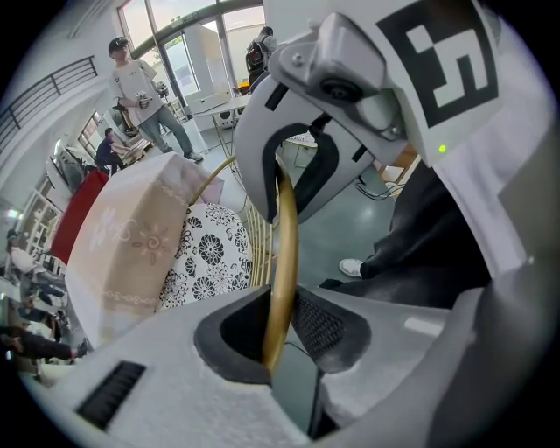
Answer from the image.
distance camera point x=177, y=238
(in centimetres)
~39.1 cm
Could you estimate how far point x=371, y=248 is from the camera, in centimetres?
~81.5 cm
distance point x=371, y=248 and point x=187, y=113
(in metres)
~4.766 m
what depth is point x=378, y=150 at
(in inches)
~2.8 in
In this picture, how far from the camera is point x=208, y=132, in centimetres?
~200.4 cm
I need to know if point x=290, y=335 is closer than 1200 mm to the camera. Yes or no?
yes
